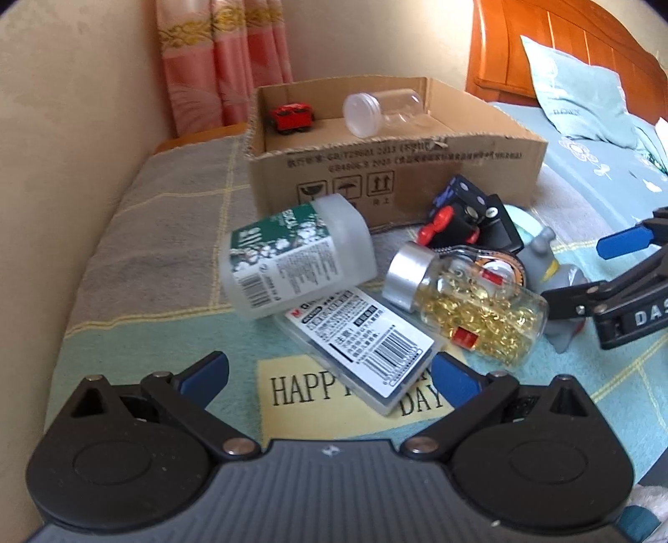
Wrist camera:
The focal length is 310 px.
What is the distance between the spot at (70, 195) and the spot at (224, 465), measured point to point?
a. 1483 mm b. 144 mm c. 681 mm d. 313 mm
d
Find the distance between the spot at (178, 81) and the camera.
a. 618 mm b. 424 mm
b
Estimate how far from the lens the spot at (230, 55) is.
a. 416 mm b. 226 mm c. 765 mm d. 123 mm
a
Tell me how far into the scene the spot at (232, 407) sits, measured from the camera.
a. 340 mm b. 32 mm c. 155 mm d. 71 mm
c
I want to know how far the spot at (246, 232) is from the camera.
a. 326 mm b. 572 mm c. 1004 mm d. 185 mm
d
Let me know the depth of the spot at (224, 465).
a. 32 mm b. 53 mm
b
